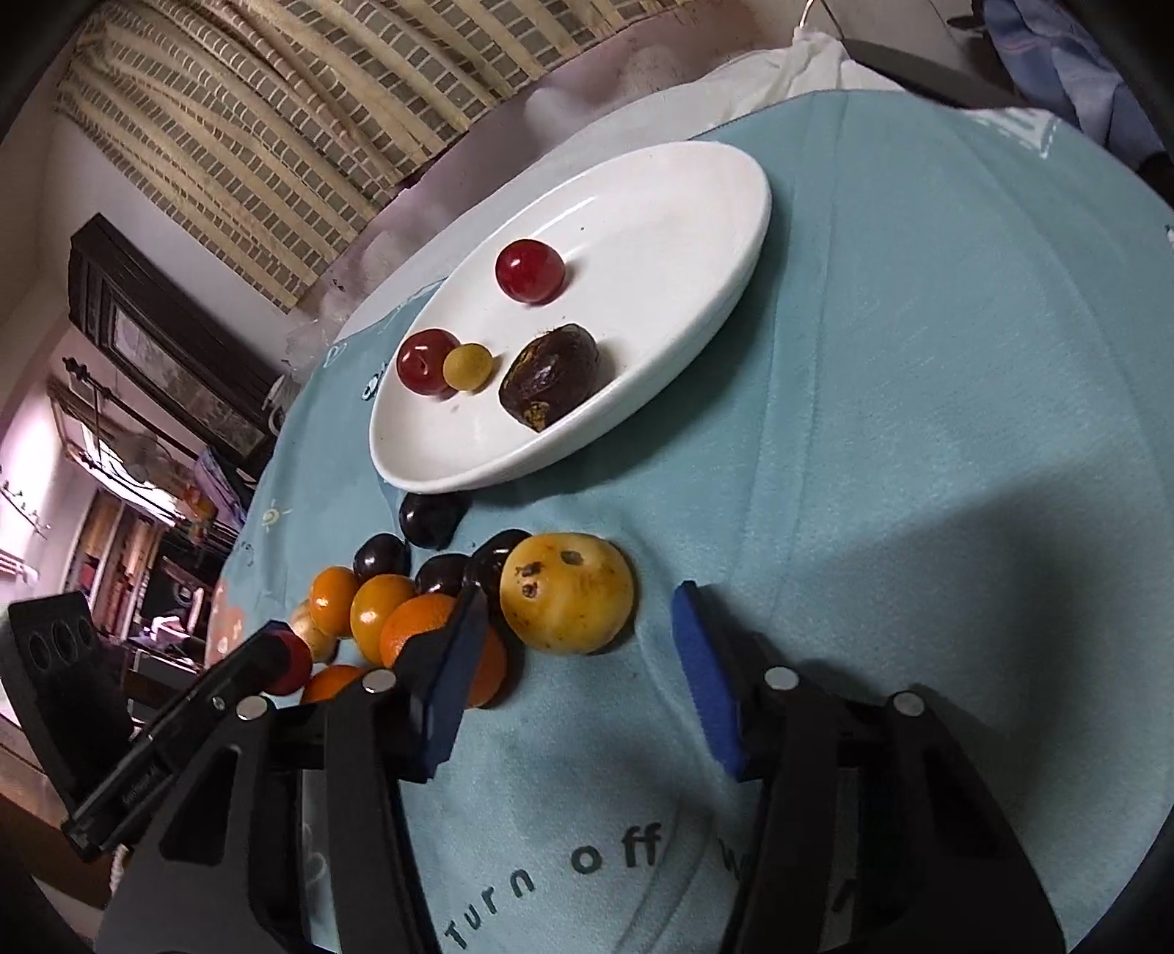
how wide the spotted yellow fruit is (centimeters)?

Approx. 3.9 cm.

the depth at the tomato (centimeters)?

Approx. 14.5 cm.

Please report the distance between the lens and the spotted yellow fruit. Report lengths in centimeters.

Approx. 11.9 cm.

